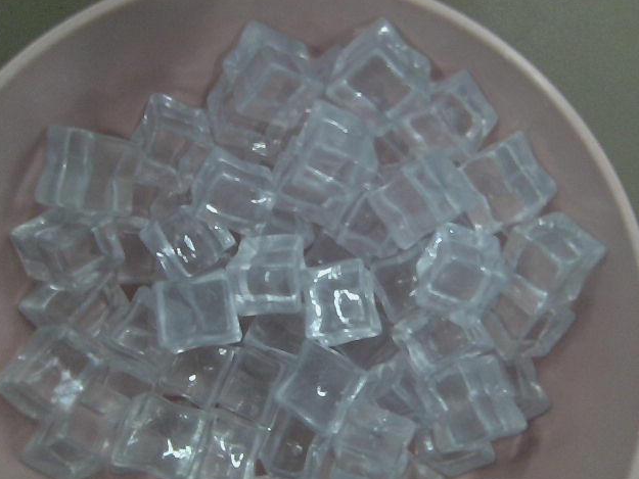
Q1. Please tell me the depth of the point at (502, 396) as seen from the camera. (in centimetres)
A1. 16.0 centimeters

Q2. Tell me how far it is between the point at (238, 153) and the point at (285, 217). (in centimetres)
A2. 2.6 centimeters

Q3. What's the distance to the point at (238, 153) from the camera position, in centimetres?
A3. 15.8 centimeters

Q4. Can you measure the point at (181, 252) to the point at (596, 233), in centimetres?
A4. 13.0 centimeters

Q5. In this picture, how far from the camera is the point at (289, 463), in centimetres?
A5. 16.5 centimeters

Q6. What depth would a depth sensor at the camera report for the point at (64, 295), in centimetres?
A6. 15.0 centimeters

